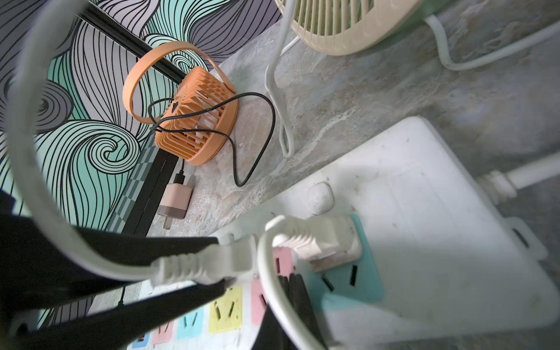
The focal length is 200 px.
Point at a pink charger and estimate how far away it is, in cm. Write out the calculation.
Position in the image: (175, 200)
Edges: (164, 190), (190, 200)
Apparent span = sqrt((190 - 164)**2 + (200 - 190)**2) = 28 px
True span ~ 4.2 cm
Depth = focal length * true span / apparent span = 200 * 4.2 / 28 = 30.0 cm
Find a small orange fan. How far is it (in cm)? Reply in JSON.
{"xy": [198, 120], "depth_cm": 27.7}
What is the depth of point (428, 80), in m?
0.127
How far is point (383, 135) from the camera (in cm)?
10.3
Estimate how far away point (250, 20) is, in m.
0.381
